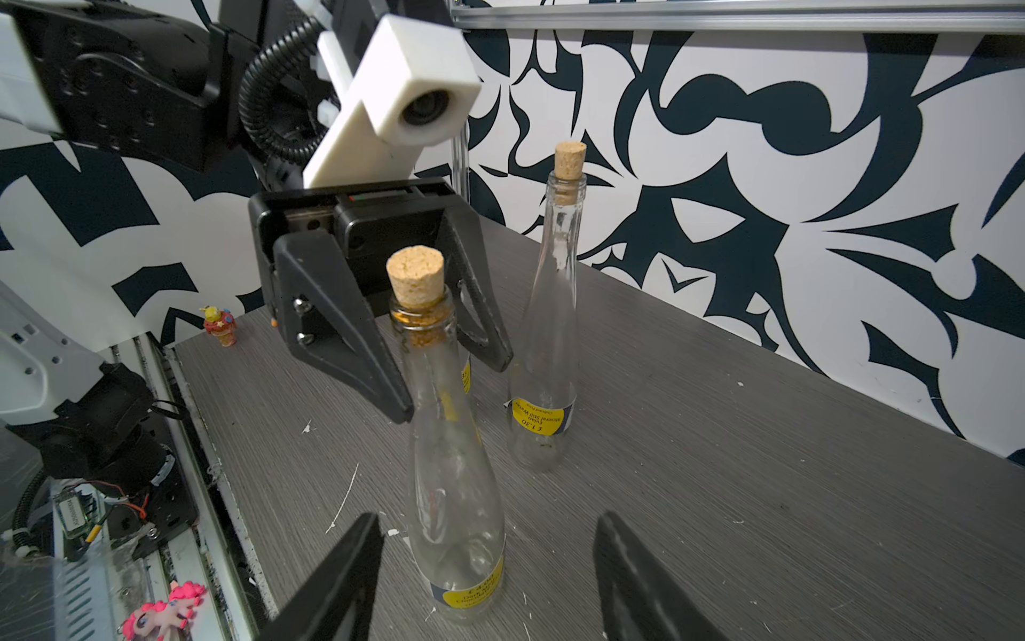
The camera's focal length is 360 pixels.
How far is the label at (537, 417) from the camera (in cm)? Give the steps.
True size ≈ 5.8 cm
Opposite edges: (512, 414), (569, 421)
Size in the image = √((569 - 512)² + (421 - 414)²) = 57 px
Depth = focal length · true size / size in the image = 360 · 5.8 / 57 = 36.6 cm
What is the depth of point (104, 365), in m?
0.358
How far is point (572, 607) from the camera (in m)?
0.331
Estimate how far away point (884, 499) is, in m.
0.396
